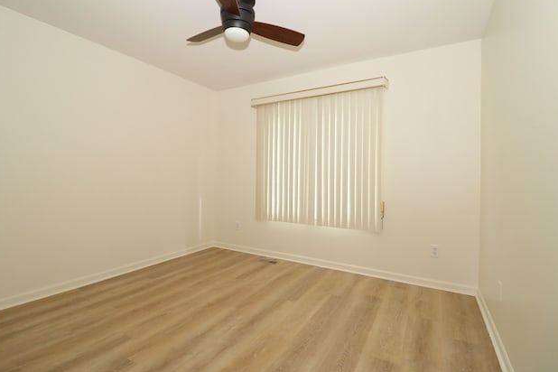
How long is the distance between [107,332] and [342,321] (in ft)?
5.85

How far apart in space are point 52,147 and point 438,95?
395 centimetres

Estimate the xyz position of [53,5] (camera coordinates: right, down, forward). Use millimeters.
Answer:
(-1937, -1550, 2140)

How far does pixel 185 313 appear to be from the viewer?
7.02ft

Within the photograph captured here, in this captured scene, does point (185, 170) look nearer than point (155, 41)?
No

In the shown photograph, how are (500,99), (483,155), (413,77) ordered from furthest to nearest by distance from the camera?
(413,77)
(483,155)
(500,99)

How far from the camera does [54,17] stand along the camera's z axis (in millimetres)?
2302

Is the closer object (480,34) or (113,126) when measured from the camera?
(480,34)

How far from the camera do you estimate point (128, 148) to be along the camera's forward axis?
3061 mm

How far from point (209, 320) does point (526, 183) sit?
7.45ft

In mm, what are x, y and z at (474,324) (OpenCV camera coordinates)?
(1541, 1092, 1990)

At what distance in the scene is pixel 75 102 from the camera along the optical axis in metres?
2.60

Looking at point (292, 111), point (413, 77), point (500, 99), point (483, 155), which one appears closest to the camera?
point (500, 99)

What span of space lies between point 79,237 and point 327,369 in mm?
2707

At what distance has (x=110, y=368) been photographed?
4.92 feet

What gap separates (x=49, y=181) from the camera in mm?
2432

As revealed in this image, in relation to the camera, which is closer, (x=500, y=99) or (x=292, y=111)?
(x=500, y=99)

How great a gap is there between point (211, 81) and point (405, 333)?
12.7ft

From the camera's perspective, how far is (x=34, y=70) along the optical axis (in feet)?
7.64

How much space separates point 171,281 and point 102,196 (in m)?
1.23

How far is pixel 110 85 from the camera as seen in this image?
2.87 m

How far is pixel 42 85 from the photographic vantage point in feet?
7.81

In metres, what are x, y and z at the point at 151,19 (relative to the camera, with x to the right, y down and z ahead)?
(-1.19, -1.55, 2.31)
